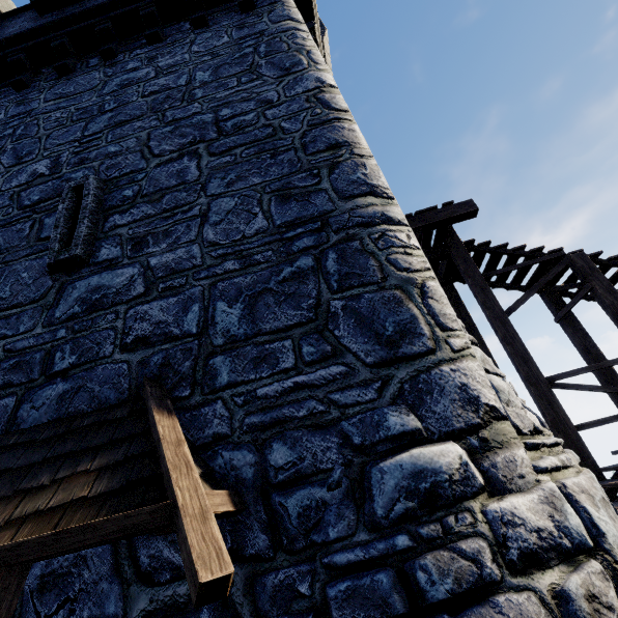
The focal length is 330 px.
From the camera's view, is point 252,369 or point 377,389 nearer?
point 377,389

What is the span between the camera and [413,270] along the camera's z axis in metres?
3.14

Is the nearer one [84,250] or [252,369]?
[252,369]

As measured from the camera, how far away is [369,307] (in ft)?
9.80

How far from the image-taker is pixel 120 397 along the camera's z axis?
119 inches

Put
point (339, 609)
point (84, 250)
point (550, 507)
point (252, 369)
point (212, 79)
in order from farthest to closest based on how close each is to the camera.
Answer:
point (212, 79)
point (84, 250)
point (252, 369)
point (550, 507)
point (339, 609)

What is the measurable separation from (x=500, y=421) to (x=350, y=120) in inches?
160

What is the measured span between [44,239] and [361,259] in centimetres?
420

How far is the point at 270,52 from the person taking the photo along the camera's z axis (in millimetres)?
5736

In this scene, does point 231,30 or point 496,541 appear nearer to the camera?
point 496,541

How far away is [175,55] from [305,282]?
6.13 m

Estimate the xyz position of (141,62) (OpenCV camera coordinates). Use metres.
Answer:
(-3.28, -4.83, 6.57)

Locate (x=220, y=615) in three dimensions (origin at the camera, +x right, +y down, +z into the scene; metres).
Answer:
(-0.57, 1.97, 2.12)

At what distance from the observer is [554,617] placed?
67.4 inches

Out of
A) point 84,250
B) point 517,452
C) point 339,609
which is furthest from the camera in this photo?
point 84,250

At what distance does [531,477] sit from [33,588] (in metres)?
3.63

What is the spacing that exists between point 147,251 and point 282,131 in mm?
2414

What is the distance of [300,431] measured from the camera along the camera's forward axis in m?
2.58

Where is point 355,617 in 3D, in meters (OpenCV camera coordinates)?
(0.27, 1.77, 1.88)

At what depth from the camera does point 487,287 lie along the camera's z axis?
7607 mm

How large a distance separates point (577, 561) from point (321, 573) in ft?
4.99

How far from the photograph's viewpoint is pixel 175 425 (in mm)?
2427

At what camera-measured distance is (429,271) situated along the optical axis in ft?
10.4
